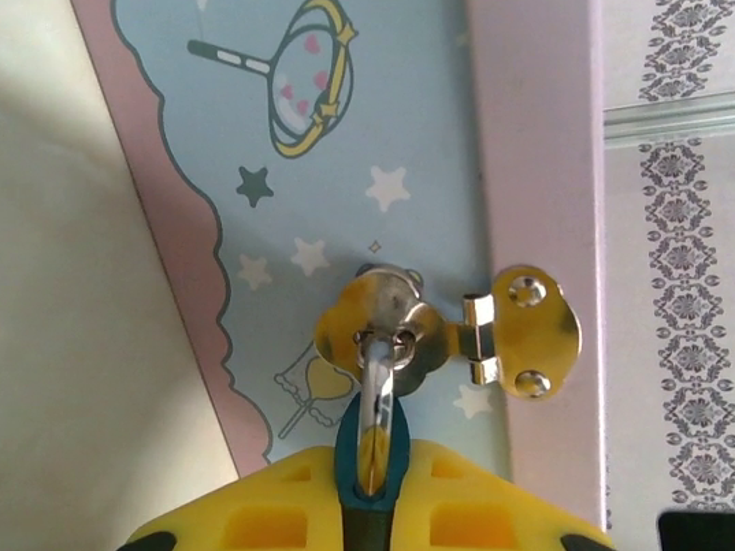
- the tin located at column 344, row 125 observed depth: 8 cm
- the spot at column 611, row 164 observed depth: 70 cm
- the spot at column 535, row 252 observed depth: 8 cm
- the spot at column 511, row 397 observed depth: 9 cm
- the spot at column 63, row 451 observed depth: 8 cm
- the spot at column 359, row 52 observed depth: 7 cm
